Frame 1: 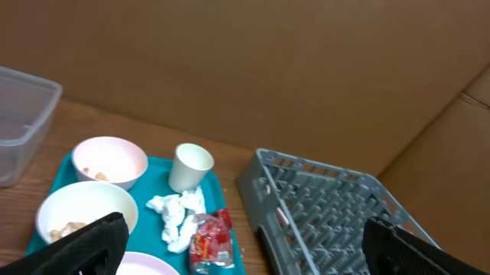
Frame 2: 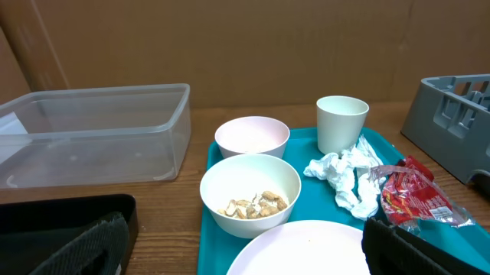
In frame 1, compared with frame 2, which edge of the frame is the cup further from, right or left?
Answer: right
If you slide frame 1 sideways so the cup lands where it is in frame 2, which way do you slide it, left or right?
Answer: right
